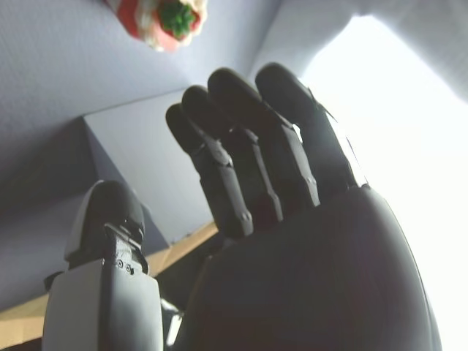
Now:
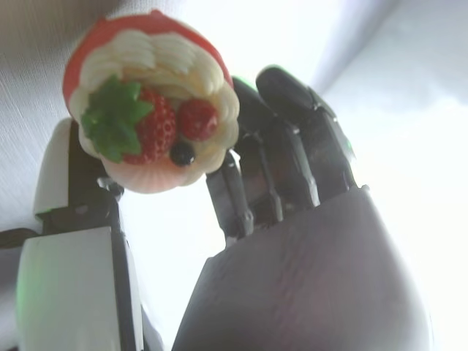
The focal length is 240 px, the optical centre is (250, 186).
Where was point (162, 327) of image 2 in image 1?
[148, 203]
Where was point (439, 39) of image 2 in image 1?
out of view
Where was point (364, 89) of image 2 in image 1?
[299, 16]
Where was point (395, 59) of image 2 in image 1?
out of view
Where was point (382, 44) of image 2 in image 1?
out of view
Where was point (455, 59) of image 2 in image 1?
out of view
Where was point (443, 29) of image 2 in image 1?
out of view
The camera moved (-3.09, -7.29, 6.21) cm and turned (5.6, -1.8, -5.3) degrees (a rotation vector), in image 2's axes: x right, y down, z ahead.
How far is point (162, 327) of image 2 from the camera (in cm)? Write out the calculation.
Same point in image 1: (148, 203)
Lens distortion: small
Without the rotation = (148, 203) rotated by (-5.6, 1.8, 5.3) degrees = (154, 217)
Disparity in y = 217 - 327 = -110 px
Pixels from centre = 217 - 186 = 31 px
Depth = (focal length * move down - pixels from centre * move ahead) / disparity = (240 * (-7.29) - 31 * 6.21) / (-110) = (-1749.6 - 192.51) / (-110) = -1942.11 / (-110) = 17.7 cm
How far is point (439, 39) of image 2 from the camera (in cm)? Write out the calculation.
Same point in image 1: out of view, so can't triangulate
Estimated depth ~ 19.0 cm
